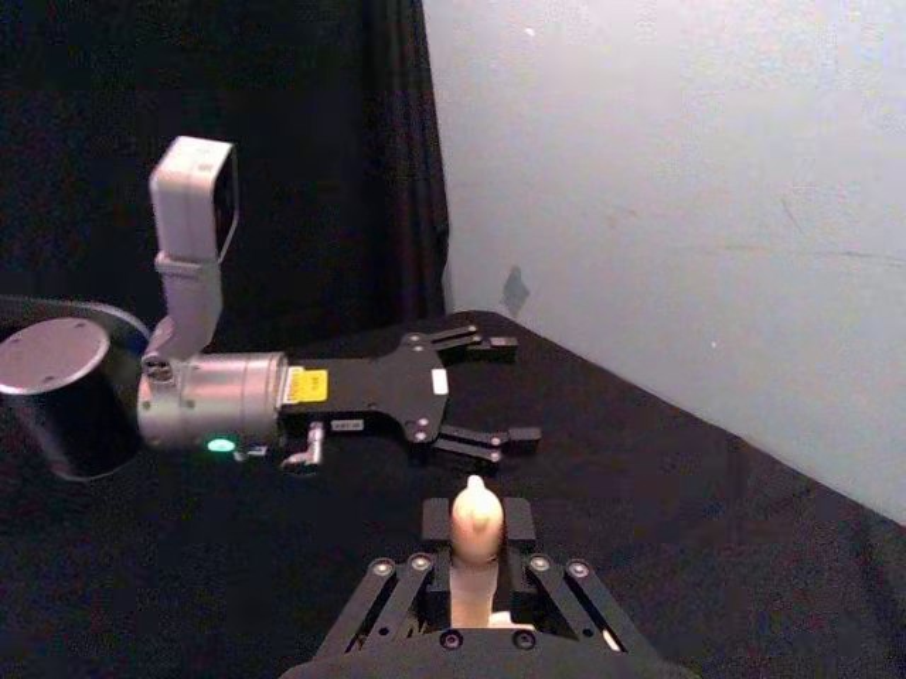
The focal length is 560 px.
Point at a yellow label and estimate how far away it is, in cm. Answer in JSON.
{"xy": [306, 385], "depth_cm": 32.8}
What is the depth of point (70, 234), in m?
0.775
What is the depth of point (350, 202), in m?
0.938
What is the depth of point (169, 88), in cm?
77.4
